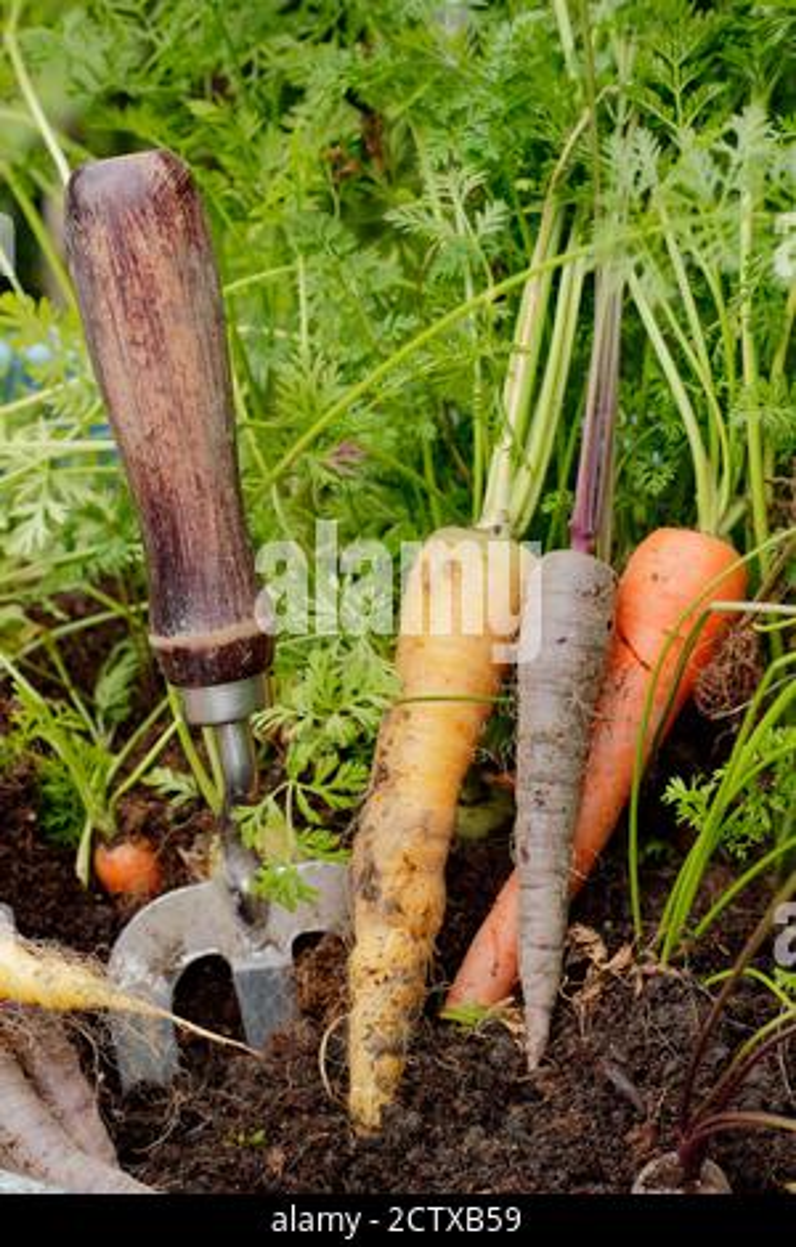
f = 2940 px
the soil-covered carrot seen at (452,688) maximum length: 10.0 inches
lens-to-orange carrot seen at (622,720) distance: 28.9 inches
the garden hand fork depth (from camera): 26.6 inches
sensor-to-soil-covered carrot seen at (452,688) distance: 28.6 inches
